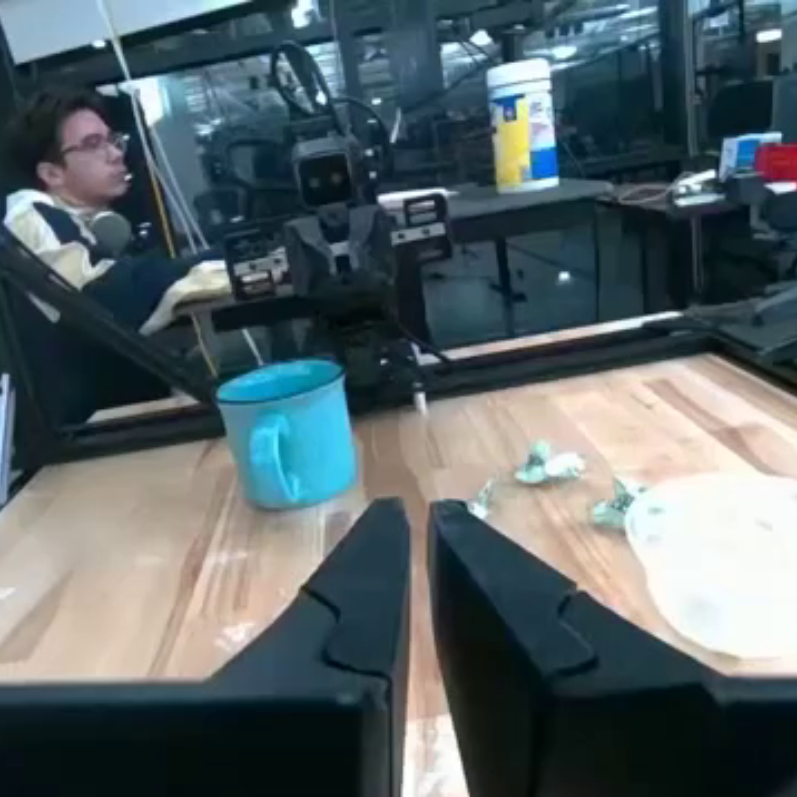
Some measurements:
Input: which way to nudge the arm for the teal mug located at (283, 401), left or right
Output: left
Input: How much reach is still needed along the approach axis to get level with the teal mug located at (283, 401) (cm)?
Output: around 40.4 centimetres
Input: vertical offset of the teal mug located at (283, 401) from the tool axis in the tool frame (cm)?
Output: down 13.1 centimetres
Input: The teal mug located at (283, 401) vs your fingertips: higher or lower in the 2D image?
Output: higher
